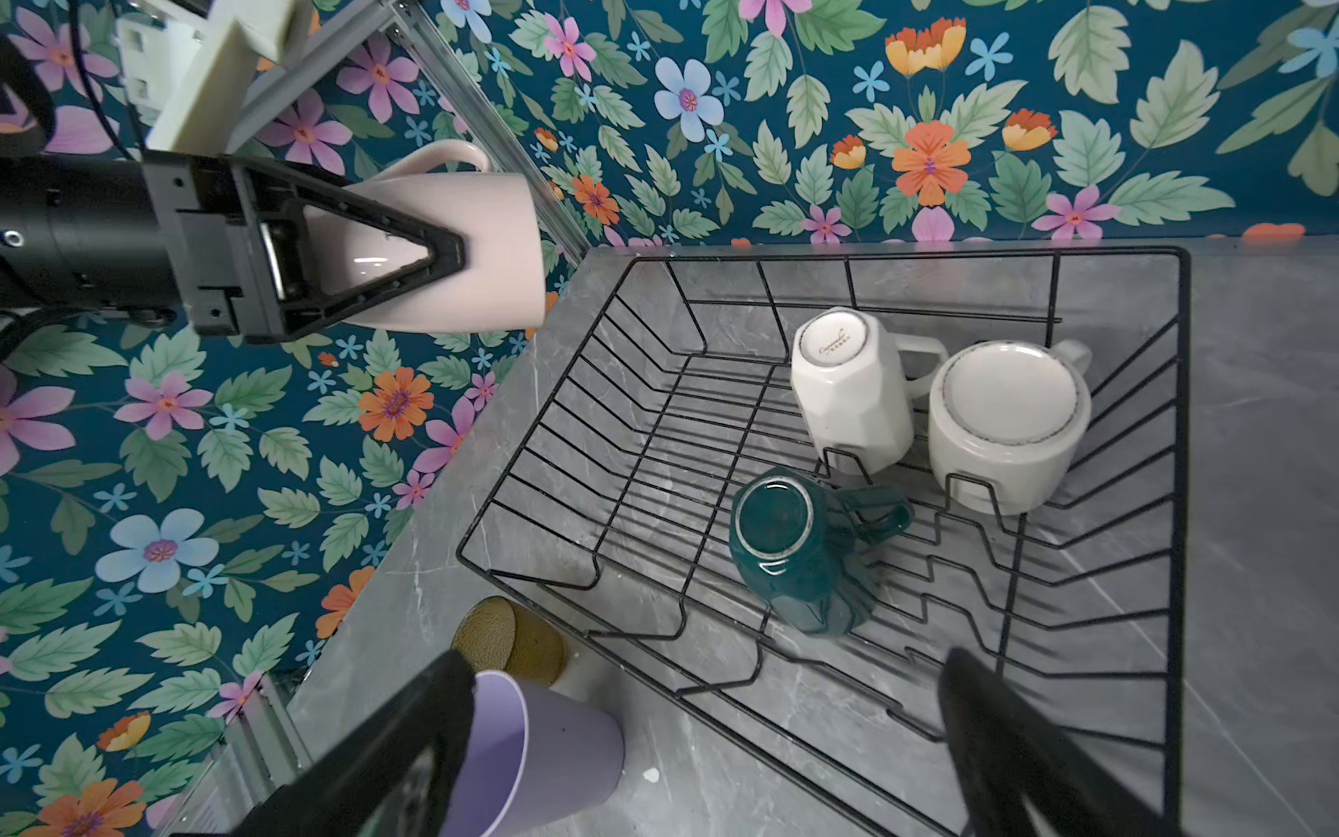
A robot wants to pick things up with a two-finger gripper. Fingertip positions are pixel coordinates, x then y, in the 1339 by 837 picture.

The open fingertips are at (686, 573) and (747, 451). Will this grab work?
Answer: No

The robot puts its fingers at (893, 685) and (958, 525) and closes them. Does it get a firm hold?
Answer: No

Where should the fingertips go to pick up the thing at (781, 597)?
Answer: [[776, 621], [832, 477]]

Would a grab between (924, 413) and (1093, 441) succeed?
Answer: Yes

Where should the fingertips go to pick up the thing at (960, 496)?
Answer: [[923, 419], [1094, 437]]

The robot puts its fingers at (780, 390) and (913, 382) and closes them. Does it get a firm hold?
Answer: Yes

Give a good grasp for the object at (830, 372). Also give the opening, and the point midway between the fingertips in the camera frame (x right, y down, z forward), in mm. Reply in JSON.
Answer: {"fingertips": [[783, 398], [914, 355]], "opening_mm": 90, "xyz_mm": [109, -20, 330]}

